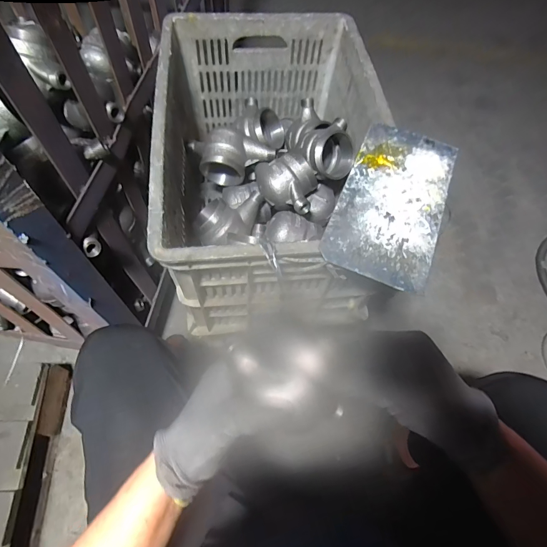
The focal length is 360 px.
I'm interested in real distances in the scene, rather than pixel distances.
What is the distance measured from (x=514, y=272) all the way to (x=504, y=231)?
0.434 feet

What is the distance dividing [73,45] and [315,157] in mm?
343

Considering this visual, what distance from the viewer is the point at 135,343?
42.9 cm

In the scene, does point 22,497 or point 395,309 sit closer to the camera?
point 22,497

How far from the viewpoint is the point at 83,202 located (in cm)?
46.2

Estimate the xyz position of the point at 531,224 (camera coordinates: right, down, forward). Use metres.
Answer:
(0.778, -0.148, 1.079)

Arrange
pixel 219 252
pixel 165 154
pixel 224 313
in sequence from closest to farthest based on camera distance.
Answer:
pixel 219 252 < pixel 165 154 < pixel 224 313

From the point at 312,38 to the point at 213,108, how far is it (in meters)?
0.230

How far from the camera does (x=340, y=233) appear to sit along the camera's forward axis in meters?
0.396

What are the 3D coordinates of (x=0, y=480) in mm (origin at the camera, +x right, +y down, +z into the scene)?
(-448, 340, 589)

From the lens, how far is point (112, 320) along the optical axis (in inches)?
23.10

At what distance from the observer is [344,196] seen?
42.0 centimetres

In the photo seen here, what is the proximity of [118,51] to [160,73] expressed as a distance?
0.061m

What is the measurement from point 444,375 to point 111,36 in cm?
55.9

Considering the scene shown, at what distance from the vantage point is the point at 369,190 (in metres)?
0.428

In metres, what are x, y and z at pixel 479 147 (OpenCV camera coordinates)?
(0.679, -0.416, 1.173)

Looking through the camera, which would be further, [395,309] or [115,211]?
[395,309]

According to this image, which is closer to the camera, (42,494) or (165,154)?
(165,154)

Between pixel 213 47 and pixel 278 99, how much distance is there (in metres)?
0.158

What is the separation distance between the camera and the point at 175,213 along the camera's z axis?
485 millimetres

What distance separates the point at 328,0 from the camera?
1.539 m

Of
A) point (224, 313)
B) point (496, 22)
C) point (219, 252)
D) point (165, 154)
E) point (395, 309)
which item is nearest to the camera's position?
point (219, 252)

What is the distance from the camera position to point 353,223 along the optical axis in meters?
0.403
